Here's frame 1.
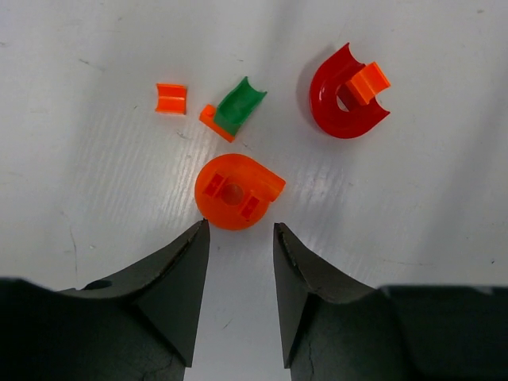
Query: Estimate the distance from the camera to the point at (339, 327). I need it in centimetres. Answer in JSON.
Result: {"estimate_cm": 4.9}
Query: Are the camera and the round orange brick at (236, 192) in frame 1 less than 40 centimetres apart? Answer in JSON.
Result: {"estimate": true}
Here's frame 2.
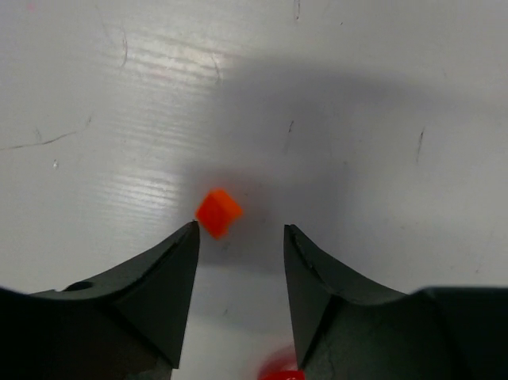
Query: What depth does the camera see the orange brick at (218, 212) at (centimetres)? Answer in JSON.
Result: {"estimate_cm": 15.6}
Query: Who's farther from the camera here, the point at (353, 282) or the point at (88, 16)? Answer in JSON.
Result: {"estimate": "point at (88, 16)"}
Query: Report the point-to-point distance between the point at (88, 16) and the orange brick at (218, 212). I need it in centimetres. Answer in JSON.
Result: {"estimate_cm": 10.2}
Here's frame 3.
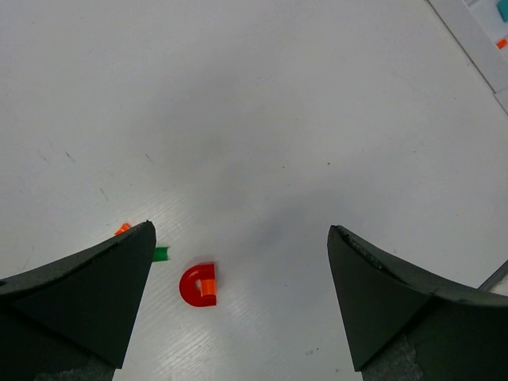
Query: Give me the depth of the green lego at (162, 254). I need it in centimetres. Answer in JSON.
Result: {"estimate_cm": 34.6}
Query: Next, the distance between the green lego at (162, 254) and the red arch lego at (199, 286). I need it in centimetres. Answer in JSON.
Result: {"estimate_cm": 5.5}
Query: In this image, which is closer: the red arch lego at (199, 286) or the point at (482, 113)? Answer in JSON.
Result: {"estimate": "red arch lego at (199, 286)"}
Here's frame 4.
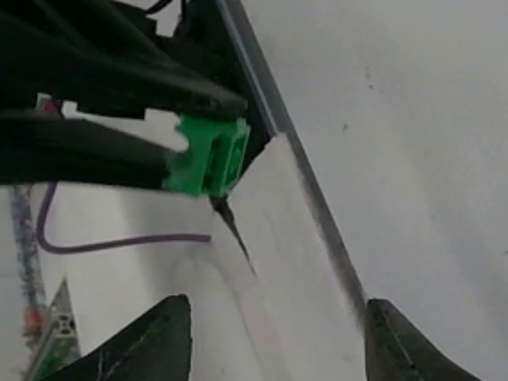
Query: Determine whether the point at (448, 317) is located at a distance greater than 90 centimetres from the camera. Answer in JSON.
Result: {"estimate": false}
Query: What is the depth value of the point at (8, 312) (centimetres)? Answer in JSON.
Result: {"estimate_cm": 241.0}
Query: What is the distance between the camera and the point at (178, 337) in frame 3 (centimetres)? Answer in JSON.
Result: {"estimate_cm": 34.5}
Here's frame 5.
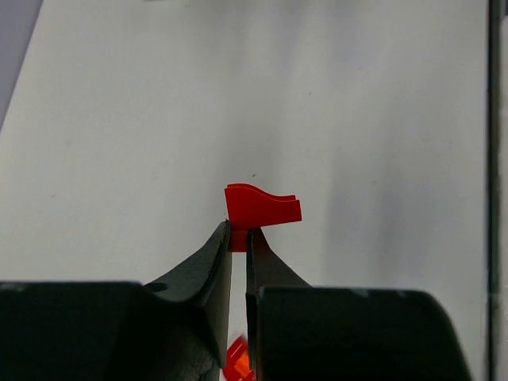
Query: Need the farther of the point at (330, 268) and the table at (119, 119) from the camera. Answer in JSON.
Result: {"estimate": "table at (119, 119)"}
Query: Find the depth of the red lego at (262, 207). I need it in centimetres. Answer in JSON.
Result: {"estimate_cm": 13.9}
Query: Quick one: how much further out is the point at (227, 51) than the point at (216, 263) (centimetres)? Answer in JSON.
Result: {"estimate_cm": 33.7}
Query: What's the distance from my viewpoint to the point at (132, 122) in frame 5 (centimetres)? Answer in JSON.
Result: {"estimate_cm": 44.5}
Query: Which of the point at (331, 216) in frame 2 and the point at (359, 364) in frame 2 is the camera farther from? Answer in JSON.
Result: {"estimate": "point at (331, 216) in frame 2"}
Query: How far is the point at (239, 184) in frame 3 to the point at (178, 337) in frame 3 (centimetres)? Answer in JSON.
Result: {"estimate_cm": 18.6}
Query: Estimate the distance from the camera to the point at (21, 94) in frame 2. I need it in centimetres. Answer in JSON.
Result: {"estimate_cm": 13.7}
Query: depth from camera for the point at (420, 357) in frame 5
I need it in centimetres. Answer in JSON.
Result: {"estimate_cm": 3.0}
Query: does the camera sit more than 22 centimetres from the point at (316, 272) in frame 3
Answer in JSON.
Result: {"estimate": true}
